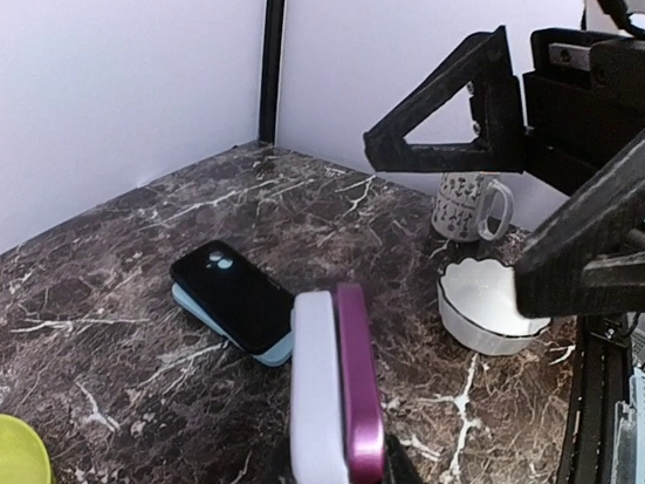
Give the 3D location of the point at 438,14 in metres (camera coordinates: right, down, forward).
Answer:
(0.210, -0.415, 0.634)

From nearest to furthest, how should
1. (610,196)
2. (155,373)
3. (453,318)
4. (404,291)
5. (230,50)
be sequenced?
(610,196) < (155,373) < (453,318) < (404,291) < (230,50)

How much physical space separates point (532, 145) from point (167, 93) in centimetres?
66.8

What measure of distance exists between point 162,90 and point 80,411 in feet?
1.838

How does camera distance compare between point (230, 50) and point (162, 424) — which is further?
point (230, 50)

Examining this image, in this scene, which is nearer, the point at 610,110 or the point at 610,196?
the point at 610,196

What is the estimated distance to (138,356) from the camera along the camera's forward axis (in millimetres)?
353

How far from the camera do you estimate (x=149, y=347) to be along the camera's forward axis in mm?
365

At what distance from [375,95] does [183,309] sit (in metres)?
0.579

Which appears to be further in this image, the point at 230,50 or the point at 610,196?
the point at 230,50

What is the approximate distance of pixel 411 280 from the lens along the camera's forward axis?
49.7 cm

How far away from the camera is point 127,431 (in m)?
0.283

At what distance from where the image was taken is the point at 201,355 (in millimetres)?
366

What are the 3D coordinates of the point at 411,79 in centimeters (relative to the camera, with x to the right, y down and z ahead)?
(17.1, -31.4, 72.1)

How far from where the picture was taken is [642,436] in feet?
0.945

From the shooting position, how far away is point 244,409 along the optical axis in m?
0.321

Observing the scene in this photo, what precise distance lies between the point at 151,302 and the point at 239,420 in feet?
0.593

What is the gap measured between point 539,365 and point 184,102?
719mm

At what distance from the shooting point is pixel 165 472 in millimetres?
260

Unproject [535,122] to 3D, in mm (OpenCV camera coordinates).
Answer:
(97, -54, 160)

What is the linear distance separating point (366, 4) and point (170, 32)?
1.249ft

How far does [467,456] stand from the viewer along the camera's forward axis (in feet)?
0.961

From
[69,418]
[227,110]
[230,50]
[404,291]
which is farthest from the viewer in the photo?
[227,110]
